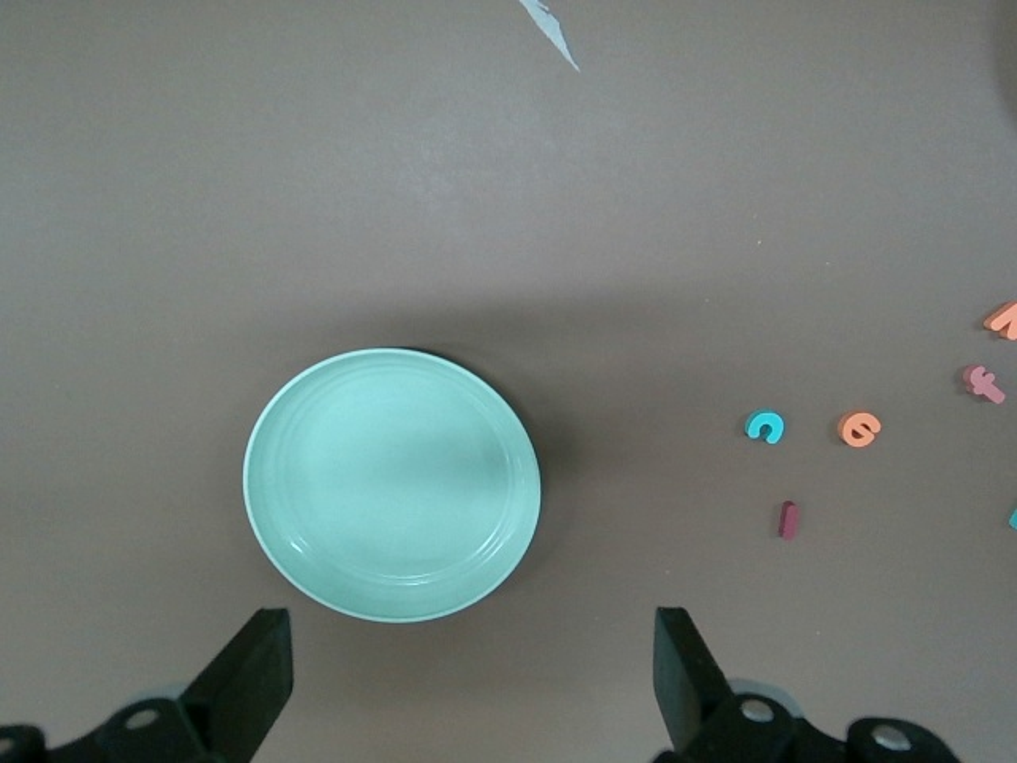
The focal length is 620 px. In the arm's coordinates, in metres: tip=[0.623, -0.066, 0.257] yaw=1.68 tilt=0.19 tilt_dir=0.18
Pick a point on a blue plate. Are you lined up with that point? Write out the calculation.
Blue plate: pixel (393, 476)
Spot straight below the gripper: (492, 373)
Gap right in the picture ≈ -0.070 m
Gap up in the picture ≈ -0.071 m
Picture right, in the arm's axes = (cos(yaw), sin(yaw)) = (cos(1.68), sin(1.68)) = (-0.109, 0.994)
Picture up, in the arm's axes = (-sin(yaw), cos(yaw)) = (-0.994, -0.109)
Move = gap right × picture right + gap up × picture up = -0.070 × (-0.109, 0.994) + (-0.071) × (-0.994, -0.109) = (0.078, -0.062) m
Goal = tip + move = (0.623, -0.066) + (0.078, -0.062) = (0.701, -0.128) m
Length of the move = √(0.078² + (-0.062)²) = 0.100 m
Lined up (within 0.02 m)? 0.100 ≥ 0.02, so no
